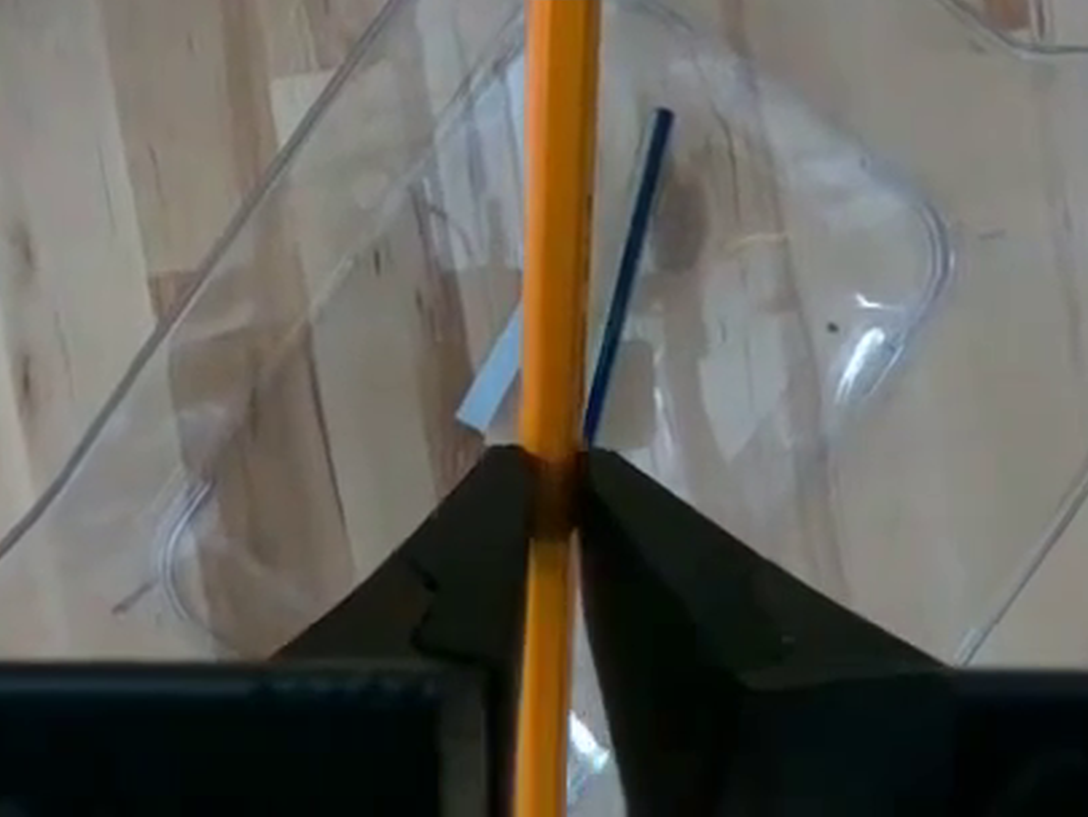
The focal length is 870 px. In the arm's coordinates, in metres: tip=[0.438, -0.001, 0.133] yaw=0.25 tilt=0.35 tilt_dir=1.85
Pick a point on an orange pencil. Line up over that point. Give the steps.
Orange pencil: at (557, 200)
Spot straight below the gripper: (529, 407)
Error right in the picture ≈ -0.002 m
Error up in the picture ≈ 0.033 m
Picture right, in the arm's axes = (cos(yaw), sin(yaw)) = (cos(0.25), sin(0.25)) = (0.969, 0.247)
Picture up, in the arm's axes = (-sin(yaw), cos(yaw)) = (-0.247, 0.969)
Move = error right × picture right + error up × picture up = -0.002 × (0.969, 0.247) + 0.033 × (-0.247, 0.969) = (-0.010, 0.031) m
Target = tip + move = (0.438, -0.001) + (-0.010, 0.031) = (0.428, 0.030) m
Length of the move = √((-0.010)² + 0.031²) = 0.033 m
Lined up to begin with (within 0.02 m)? 0.033 ≥ 0.02, so no
